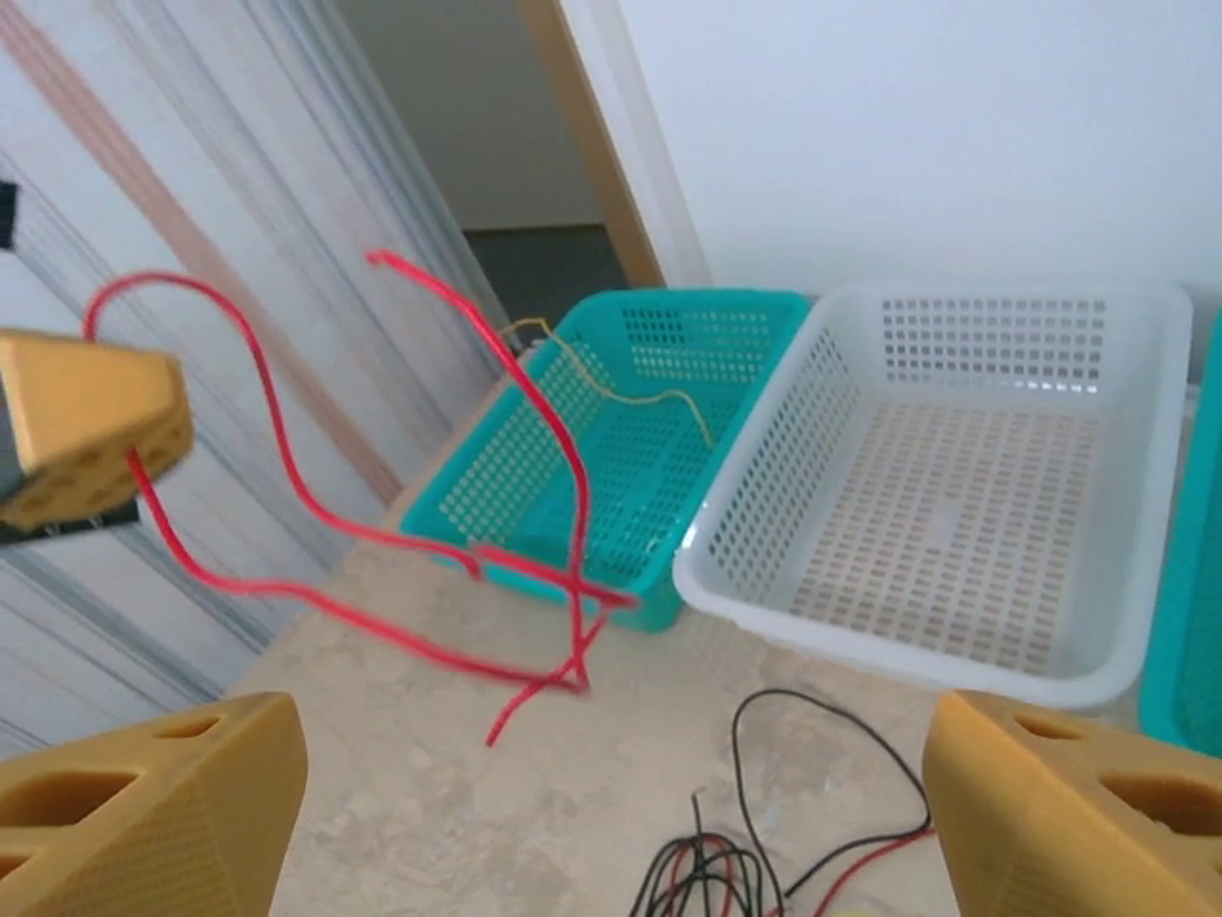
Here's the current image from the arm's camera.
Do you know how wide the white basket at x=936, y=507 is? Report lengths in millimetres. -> 266 millimeters
